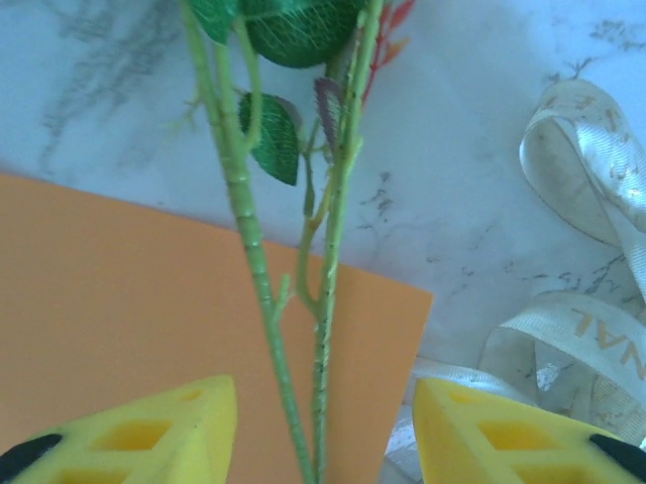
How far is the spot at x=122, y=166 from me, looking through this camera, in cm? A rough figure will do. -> about 16 centimetres
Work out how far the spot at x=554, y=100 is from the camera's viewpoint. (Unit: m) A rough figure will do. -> about 0.12 metres
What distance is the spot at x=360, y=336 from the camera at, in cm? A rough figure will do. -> about 15 centimetres
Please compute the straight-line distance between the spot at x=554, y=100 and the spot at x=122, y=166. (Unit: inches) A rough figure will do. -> about 6 inches
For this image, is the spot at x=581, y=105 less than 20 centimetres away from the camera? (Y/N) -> Y
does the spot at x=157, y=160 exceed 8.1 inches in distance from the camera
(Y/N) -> N
